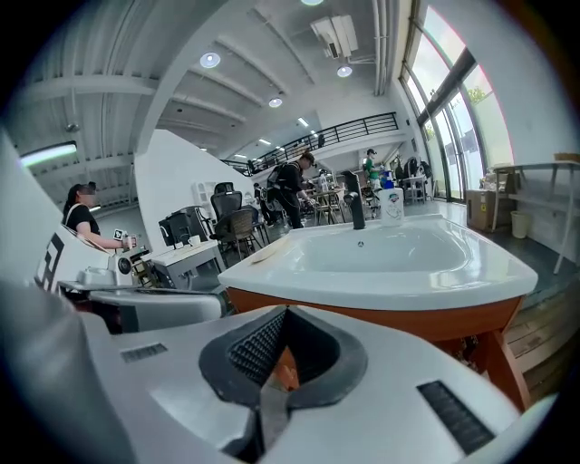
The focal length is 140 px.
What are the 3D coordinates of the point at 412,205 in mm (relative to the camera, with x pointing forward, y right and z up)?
(2861, 3248, 868)

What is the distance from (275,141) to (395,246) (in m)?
7.87

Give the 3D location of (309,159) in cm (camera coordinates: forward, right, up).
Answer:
(185.9, 29.1, 117.1)

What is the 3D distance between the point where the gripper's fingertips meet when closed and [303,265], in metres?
0.31

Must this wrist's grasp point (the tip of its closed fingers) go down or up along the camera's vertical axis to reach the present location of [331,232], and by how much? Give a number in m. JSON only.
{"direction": "up", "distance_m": 0.072}

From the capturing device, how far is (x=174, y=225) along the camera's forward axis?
2.02 m

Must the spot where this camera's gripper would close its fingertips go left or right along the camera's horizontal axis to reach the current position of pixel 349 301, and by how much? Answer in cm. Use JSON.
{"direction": "right", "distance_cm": 8.4}

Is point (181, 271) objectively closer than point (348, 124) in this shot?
Yes

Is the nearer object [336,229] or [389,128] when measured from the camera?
[336,229]

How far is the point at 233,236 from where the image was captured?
150.1 cm

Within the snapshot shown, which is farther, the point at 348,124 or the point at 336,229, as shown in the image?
the point at 348,124

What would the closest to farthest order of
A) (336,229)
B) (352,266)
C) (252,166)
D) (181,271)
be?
(352,266), (336,229), (181,271), (252,166)

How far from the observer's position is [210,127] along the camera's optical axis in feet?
16.32

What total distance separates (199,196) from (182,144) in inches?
64.11

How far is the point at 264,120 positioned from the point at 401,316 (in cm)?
777.5

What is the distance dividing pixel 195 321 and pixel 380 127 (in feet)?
21.83

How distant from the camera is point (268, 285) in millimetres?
226

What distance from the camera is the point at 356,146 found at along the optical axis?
4.46 metres

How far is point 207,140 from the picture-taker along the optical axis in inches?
218.44

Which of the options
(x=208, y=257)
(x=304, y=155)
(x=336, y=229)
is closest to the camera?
(x=336, y=229)

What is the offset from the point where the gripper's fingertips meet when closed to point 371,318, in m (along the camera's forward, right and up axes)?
(0.048, 0.117, -0.056)

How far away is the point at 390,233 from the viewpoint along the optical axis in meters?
0.35

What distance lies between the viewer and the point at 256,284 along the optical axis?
242mm

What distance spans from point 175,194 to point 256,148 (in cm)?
549.9

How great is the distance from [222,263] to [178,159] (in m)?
3.67

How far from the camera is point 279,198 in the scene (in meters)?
2.18

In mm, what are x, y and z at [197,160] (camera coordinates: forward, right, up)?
(3217, -2678, 2233)
